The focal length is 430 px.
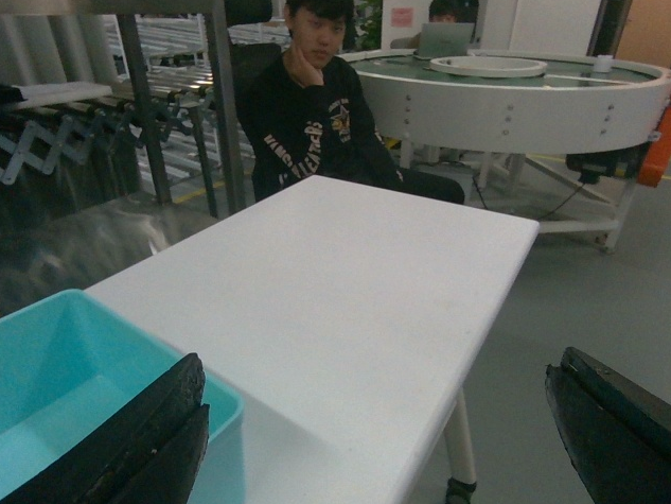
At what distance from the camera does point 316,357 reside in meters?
0.457

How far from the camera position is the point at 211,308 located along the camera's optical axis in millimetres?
538

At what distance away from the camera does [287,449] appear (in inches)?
14.10

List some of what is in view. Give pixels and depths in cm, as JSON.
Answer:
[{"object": "shelf", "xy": [219, 103], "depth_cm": 110.4}, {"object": "turquoise blue box", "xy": [59, 380], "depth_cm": 39.7}]

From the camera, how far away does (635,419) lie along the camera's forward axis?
0.076 m

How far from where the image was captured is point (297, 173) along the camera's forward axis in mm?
1415

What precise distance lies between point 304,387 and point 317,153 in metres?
1.110

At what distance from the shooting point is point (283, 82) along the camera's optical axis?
1336 millimetres

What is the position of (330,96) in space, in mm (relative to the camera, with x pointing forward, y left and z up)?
(1410, 17, 507)

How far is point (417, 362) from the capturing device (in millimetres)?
447

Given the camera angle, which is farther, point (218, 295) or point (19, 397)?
point (218, 295)

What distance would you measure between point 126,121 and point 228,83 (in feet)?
2.296

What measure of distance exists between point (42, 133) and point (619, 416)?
166.1 cm

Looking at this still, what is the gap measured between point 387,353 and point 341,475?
14.9cm

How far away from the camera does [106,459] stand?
0.222 feet

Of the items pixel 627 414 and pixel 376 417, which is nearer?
pixel 627 414

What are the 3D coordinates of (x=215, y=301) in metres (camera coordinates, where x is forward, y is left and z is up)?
(0.549, 0.152, -0.064)

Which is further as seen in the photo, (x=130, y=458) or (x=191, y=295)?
(x=191, y=295)
